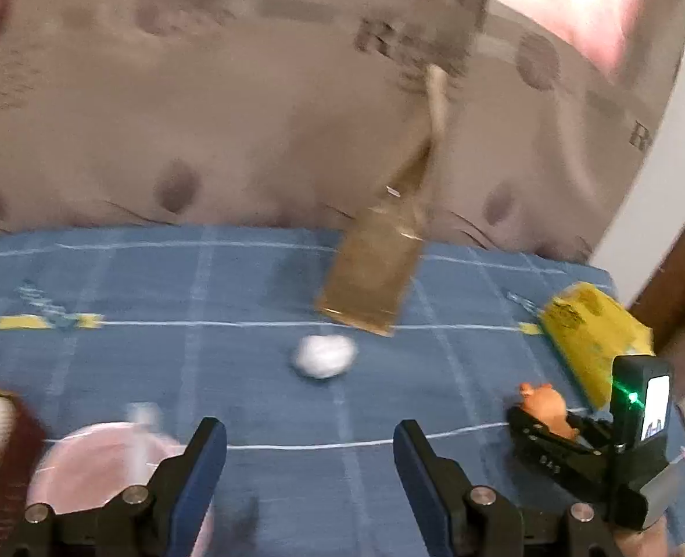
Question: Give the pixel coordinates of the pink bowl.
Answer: column 106, row 468

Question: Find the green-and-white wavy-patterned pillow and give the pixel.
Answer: Not in view.

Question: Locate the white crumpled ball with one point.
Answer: column 324, row 356

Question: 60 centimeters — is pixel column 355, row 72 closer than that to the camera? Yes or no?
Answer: Yes.

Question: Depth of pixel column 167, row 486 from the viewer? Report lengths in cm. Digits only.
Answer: 6.6

